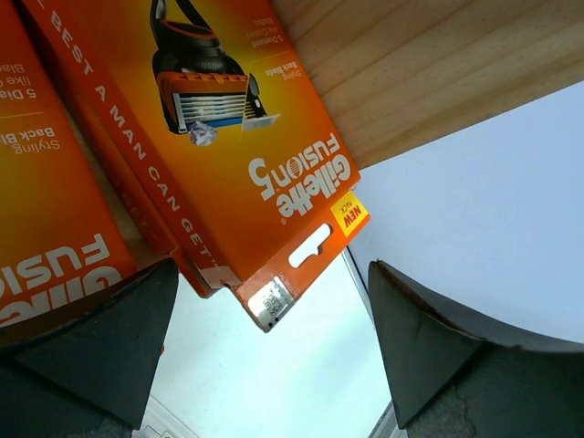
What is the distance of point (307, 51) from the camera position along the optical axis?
174mm

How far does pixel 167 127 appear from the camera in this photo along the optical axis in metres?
0.13

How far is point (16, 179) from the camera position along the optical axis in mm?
118

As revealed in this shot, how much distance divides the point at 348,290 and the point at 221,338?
0.772ft

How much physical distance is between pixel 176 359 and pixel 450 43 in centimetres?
36.4

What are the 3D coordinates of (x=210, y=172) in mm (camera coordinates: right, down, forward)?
(-31, -19, 138)

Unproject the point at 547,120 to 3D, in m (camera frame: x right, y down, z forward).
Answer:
(0.285, -0.113, 0.392)

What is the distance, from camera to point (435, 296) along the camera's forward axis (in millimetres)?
101

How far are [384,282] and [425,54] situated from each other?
91 millimetres

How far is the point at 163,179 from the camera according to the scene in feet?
0.43

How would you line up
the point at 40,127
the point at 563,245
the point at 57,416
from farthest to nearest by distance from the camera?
1. the point at 563,245
2. the point at 40,127
3. the point at 57,416

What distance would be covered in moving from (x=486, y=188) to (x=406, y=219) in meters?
0.13

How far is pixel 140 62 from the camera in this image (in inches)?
5.04

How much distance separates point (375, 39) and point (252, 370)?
1.260 feet

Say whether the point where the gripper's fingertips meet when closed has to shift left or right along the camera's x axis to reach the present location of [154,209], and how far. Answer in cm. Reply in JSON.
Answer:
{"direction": "left", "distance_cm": 5.0}

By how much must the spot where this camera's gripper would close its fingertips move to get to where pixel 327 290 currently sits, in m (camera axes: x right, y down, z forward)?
(0.060, 0.084, 0.388)

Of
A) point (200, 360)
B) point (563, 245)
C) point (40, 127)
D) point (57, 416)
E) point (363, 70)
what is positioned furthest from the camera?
point (563, 245)

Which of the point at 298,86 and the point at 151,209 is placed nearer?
the point at 151,209

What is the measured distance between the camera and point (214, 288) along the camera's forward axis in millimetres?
156

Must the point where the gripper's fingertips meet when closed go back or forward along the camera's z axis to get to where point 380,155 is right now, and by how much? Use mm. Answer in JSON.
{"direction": "forward", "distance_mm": 25}

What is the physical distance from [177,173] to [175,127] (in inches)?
0.70

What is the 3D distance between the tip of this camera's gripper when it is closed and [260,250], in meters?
0.01

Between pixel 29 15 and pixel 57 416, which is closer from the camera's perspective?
pixel 57 416

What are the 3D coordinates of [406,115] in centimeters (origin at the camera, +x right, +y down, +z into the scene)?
(5.1, -4.7, 15.6)

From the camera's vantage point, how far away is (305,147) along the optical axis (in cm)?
17.4

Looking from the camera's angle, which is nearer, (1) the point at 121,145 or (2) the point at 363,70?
(1) the point at 121,145

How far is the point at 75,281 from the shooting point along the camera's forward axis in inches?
4.91
